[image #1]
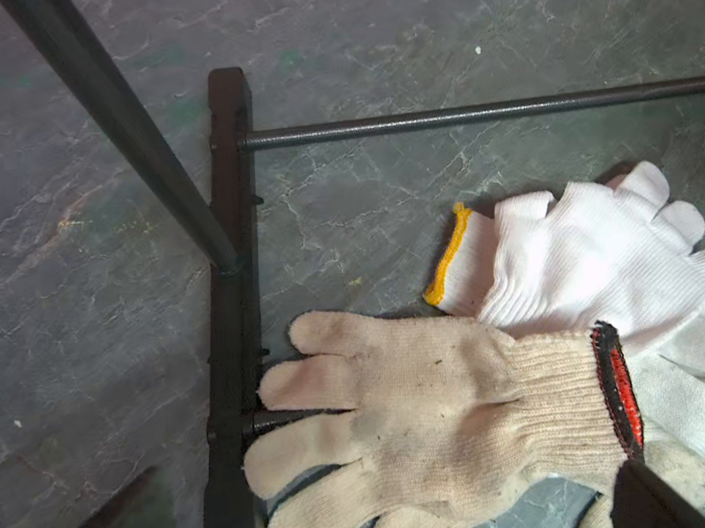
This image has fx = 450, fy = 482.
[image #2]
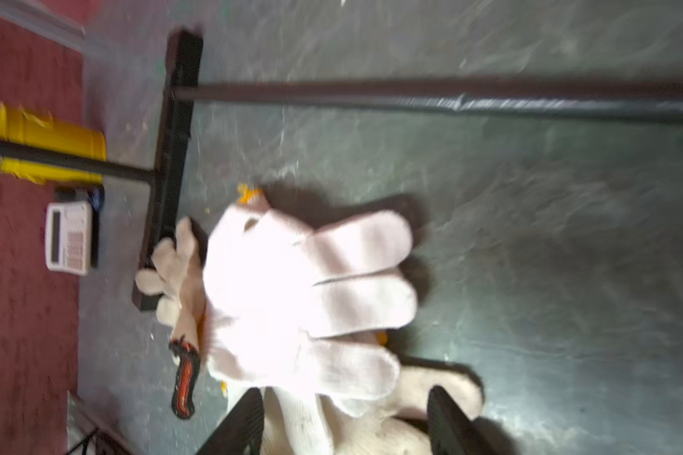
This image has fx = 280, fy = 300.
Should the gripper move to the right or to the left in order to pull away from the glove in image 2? right
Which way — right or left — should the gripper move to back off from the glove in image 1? left
